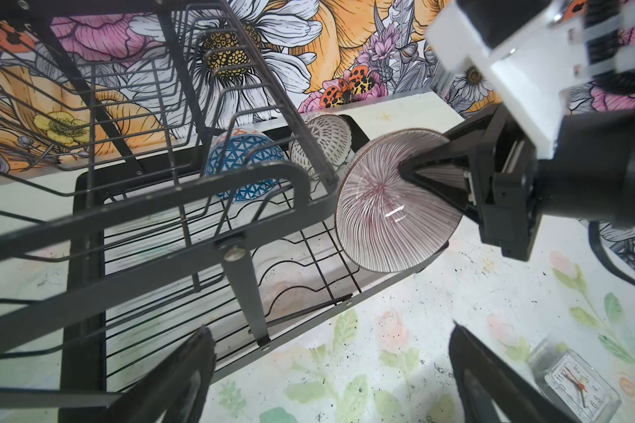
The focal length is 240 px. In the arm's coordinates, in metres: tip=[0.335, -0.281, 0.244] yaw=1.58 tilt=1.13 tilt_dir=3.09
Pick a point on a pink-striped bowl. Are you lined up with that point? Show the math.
Pink-striped bowl: at (392, 222)
Spot straight below the gripper: (306, 384)
Error right in the image ≈ 0.070 m
Error up in the image ≈ 0.113 m
Image right, in the arm's axes = (cos(yaw), sin(yaw)) = (cos(1.58), sin(1.58)) = (-0.009, 1.000)
Image up, in the arm's axes = (-sin(yaw), cos(yaw)) = (-1.000, -0.009)
Move = error right * image right + error up * image up = 0.070 * (-0.009, 1.000) + 0.113 * (-1.000, -0.009) = (-0.114, 0.069) m
Goal = tip + move = (0.335, -0.281) + (-0.114, 0.069) = (0.221, -0.212) m
Length of the move = sqrt((-0.114)^2 + 0.069^2) = 0.133 m
Lined up (within 0.02 m)? 0.133 >= 0.02, so no
